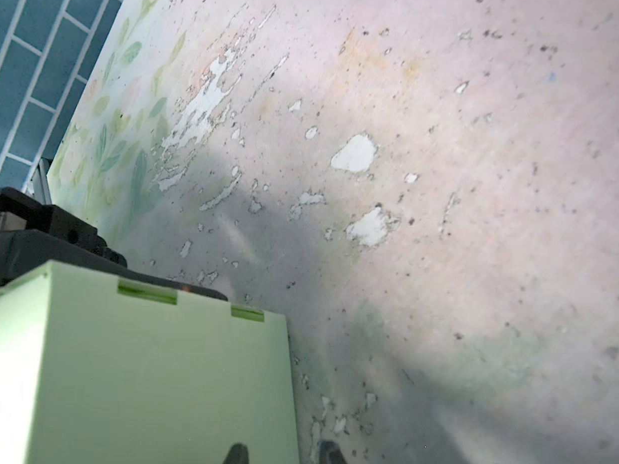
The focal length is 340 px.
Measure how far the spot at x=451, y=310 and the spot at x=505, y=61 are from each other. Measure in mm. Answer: 87 mm
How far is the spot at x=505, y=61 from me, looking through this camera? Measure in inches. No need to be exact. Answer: 5 in
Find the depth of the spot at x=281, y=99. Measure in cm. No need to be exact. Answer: 21 cm
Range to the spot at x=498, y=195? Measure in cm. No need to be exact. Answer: 12 cm
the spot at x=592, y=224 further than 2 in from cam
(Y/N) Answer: Y
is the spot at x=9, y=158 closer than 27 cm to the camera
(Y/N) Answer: N
